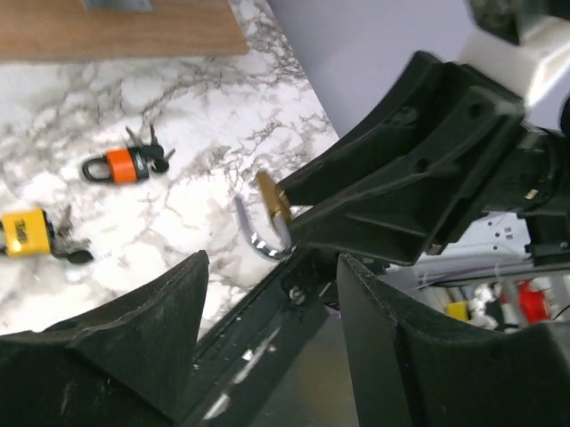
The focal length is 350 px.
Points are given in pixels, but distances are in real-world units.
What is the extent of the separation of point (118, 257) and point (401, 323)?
1.370 ft

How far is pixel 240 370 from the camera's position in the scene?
49.5 centimetres

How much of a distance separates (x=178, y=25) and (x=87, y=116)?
22.7cm

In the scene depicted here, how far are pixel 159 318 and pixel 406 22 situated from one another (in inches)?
28.49

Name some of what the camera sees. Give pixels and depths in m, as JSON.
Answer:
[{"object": "orange padlock", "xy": [126, 165], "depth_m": 0.433}]

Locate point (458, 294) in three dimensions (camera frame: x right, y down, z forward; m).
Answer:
(0.492, 0.222, 0.998)

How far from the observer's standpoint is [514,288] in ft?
4.167

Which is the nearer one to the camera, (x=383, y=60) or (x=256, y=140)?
(x=256, y=140)

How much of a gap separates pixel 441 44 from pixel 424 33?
1.49 inches

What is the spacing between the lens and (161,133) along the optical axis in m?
0.500

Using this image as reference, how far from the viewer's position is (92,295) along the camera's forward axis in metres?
0.395

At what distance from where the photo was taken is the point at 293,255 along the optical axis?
1.999 feet

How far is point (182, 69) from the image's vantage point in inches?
21.62

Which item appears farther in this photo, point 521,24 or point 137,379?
point 521,24

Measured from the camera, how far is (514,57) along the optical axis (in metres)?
0.164

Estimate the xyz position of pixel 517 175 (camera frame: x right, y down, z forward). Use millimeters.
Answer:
(127, -23, 191)

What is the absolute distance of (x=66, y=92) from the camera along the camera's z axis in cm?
42.6

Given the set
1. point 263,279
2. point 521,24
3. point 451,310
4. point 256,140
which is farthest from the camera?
point 451,310
